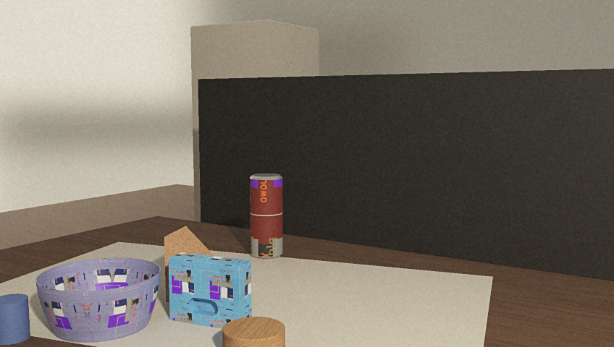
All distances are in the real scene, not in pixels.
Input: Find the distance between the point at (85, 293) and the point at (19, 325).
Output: 9 centimeters
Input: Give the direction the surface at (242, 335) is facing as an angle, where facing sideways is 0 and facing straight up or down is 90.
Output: 89 degrees
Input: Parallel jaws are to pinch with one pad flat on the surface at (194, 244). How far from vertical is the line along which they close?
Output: 45 degrees
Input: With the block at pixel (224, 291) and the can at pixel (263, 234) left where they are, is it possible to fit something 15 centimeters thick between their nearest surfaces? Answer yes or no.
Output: yes
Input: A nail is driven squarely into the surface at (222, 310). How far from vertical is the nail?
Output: 90 degrees
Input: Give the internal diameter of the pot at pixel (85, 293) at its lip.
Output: 13 centimeters
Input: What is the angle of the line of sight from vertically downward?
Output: 83 degrees
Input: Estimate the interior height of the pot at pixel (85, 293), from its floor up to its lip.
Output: 6 centimeters
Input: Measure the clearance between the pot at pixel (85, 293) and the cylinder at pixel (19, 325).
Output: 1 centimeter
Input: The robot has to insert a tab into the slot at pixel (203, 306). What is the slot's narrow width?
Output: 2 centimeters
